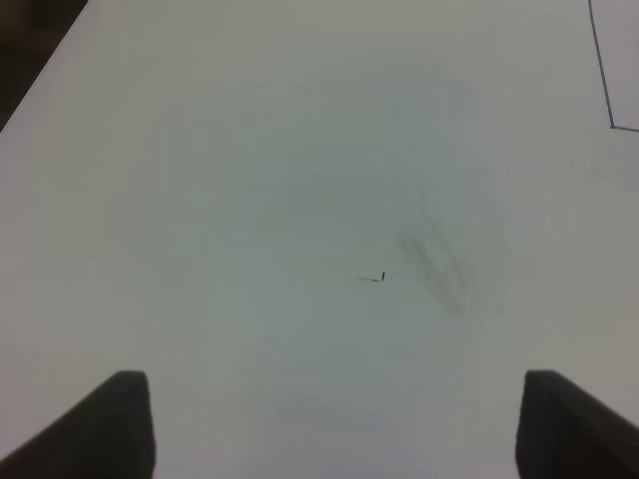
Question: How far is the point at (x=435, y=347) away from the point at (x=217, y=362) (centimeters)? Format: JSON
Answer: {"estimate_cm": 13.7}

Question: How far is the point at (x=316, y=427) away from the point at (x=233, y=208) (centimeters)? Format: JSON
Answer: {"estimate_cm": 16.7}

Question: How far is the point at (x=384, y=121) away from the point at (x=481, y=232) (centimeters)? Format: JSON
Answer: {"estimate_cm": 12.4}

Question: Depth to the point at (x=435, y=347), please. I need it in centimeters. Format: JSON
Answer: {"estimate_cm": 38.4}

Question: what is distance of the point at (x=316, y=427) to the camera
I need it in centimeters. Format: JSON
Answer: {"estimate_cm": 35.3}

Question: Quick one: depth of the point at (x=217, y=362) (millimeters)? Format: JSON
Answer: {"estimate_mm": 372}

